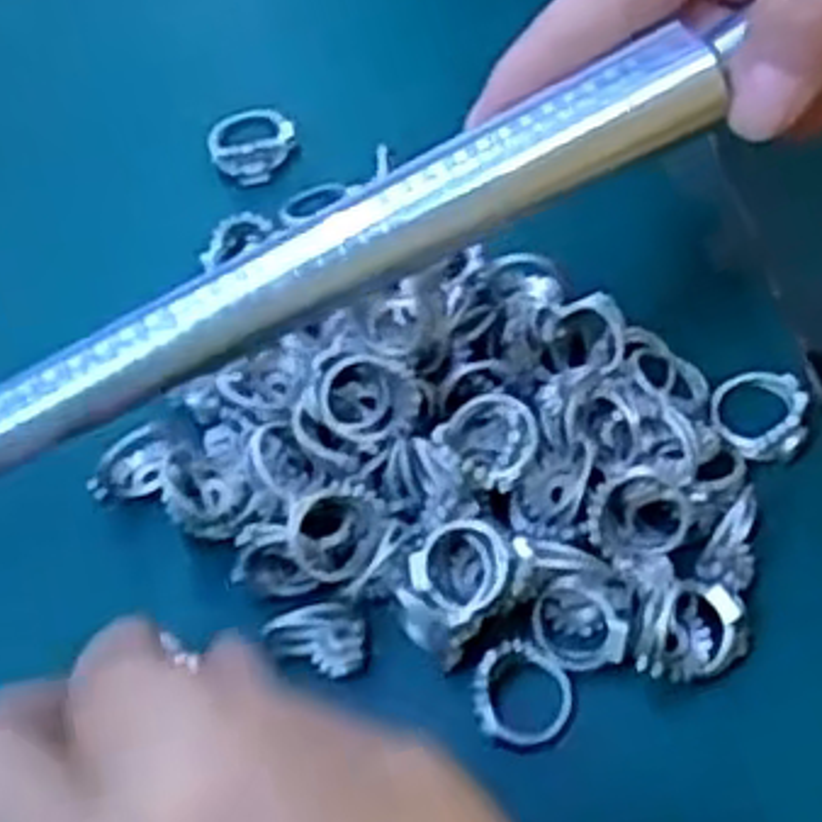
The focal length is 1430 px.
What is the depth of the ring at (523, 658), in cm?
31.2
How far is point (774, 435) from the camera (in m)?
0.34
